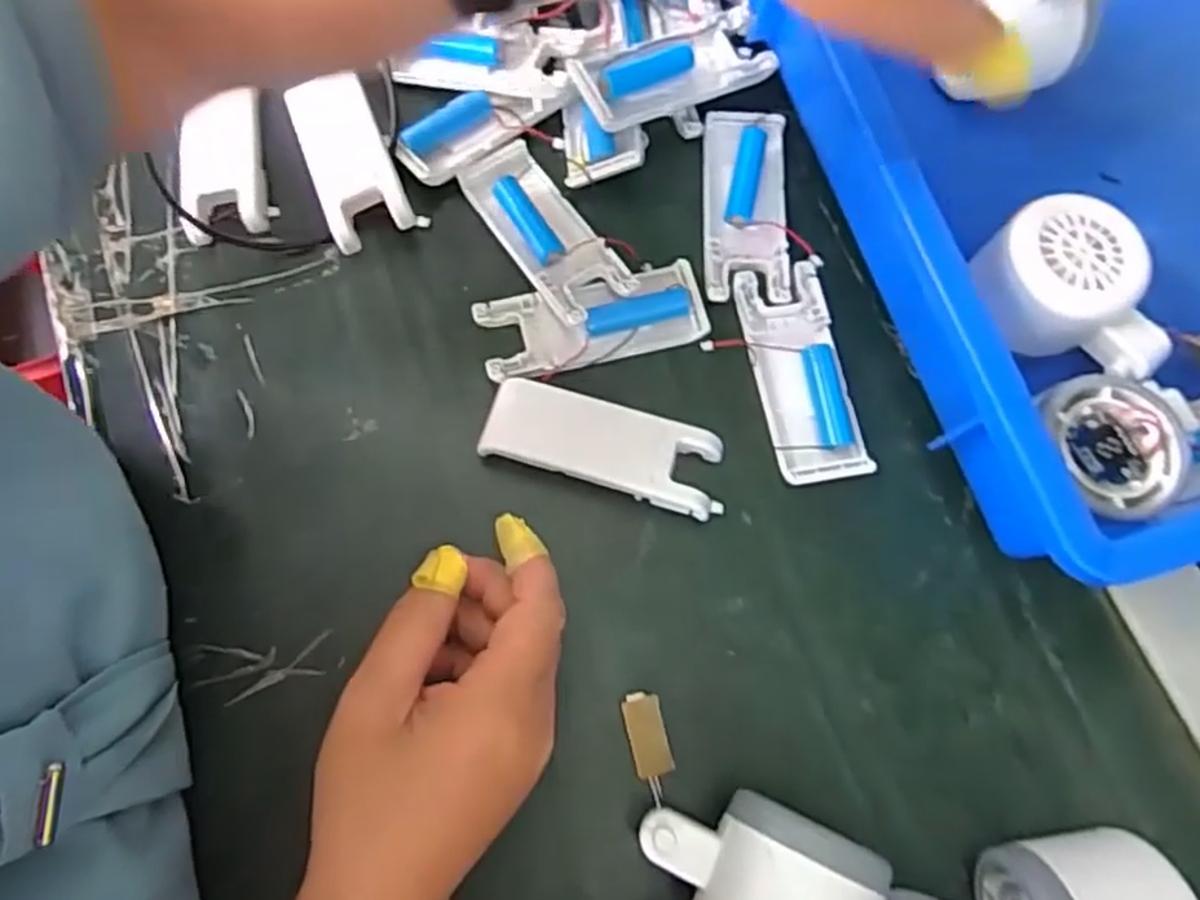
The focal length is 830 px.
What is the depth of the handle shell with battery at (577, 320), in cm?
39.2
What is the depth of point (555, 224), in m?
0.397
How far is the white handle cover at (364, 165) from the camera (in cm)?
41.4
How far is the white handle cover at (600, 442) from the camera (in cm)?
37.2
